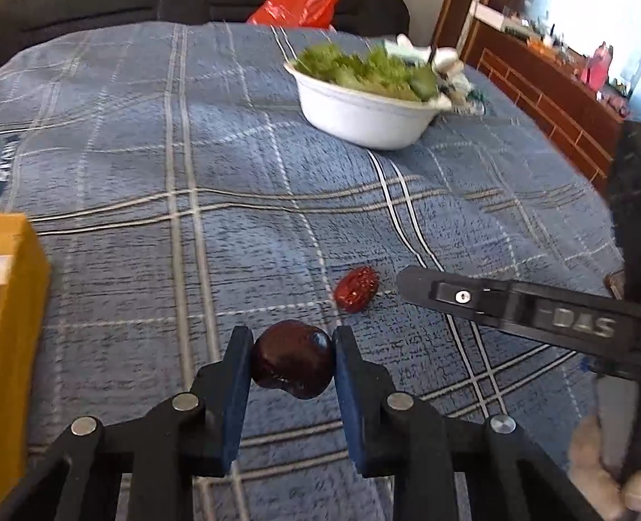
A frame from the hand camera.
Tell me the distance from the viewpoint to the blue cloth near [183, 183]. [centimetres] Around 21.4 cm.
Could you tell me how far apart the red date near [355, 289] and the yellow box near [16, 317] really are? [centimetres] About 18.3 cm, straight-line.
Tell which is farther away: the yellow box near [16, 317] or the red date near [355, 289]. I'd go with the red date.
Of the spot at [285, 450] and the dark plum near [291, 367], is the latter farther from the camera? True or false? false
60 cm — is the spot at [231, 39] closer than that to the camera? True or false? true
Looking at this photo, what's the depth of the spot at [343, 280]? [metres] Approximately 0.196 m.
